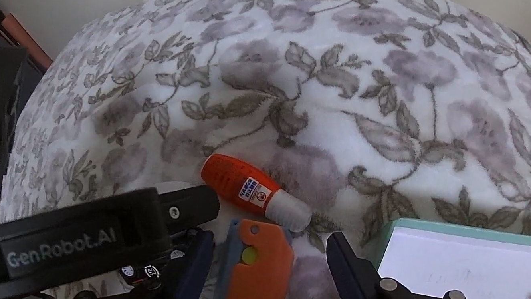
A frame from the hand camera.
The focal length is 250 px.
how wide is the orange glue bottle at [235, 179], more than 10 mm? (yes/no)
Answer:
Yes.
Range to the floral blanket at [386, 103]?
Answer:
6.4 in.
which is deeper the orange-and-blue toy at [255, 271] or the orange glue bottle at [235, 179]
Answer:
The orange glue bottle.
